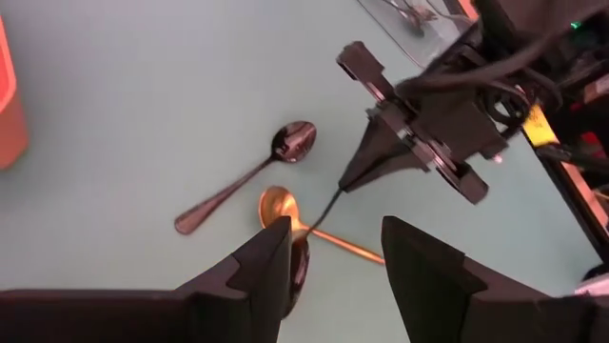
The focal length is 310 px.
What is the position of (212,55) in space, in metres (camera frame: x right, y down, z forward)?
(-0.102, -0.128, 0.331)

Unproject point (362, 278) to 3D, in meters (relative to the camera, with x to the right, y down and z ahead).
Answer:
(0.057, 0.108, 0.318)

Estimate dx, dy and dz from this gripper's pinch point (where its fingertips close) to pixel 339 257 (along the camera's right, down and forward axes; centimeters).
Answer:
(2.3, 6.6, 20.5)

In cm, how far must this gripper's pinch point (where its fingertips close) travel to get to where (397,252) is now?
2.5

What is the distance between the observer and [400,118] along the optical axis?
10.19 inches

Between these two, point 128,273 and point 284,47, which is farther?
point 284,47

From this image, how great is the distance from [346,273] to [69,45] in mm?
329

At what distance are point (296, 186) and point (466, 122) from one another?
17.2cm

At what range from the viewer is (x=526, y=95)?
0.663 feet

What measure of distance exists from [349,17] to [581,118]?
778 millimetres

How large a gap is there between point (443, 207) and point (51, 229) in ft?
1.37

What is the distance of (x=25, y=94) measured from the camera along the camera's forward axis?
0.24m

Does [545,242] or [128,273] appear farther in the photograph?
[545,242]

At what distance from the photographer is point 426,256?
7.4 cm

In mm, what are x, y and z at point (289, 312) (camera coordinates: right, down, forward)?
(-15, 122, 270)

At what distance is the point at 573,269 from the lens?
50.8cm

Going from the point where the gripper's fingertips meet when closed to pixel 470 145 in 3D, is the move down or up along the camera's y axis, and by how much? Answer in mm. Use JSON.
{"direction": "up", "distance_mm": 39}

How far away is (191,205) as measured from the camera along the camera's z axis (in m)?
0.27

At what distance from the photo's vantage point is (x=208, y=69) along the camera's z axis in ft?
1.06

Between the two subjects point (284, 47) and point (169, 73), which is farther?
point (284, 47)

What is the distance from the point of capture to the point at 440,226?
1.308 ft

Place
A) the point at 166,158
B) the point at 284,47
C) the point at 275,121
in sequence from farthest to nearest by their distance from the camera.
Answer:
the point at 284,47
the point at 275,121
the point at 166,158

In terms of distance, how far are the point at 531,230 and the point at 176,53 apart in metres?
0.57

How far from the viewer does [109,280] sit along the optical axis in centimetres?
22.0

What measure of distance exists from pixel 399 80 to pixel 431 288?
45.3 cm

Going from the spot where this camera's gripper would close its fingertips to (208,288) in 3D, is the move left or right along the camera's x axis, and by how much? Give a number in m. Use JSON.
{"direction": "left", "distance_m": 0.029}

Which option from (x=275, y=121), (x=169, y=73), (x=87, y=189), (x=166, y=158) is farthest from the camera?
(x=275, y=121)
